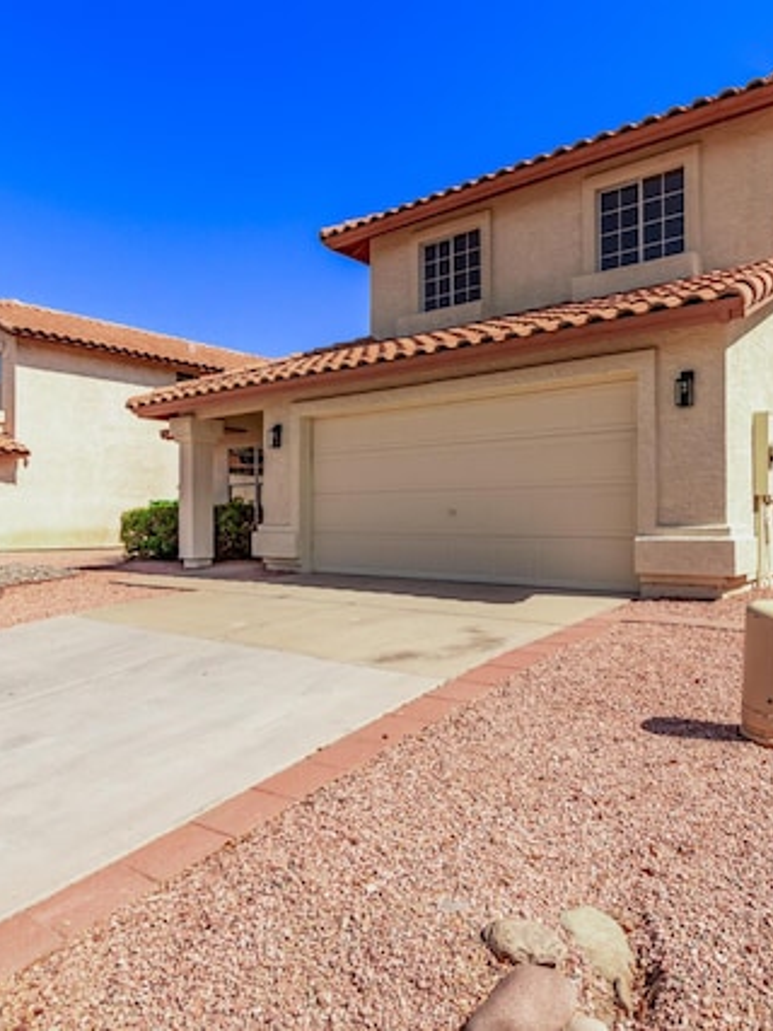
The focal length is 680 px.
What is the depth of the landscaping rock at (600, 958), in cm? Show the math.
Edge pixels: (561, 914), (635, 1007)
Real size: about 38.5 cm
Size in pixels = sqrt((635 - 561)^2 + (1007 - 914)^2) = 119 px
Distance from the camera = focal length * real size / size in pixels = 680 * 38.5 / 119 = 220.0 cm
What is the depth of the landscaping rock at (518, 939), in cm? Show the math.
Edge pixels: (482, 939), (565, 945)
Real size: about 27.2 cm
Size in pixels = sqrt((565 - 482)^2 + (945 - 939)^2) = 83 px
Distance from the camera = focal length * real size / size in pixels = 680 * 27.2 / 83 = 222.8 cm
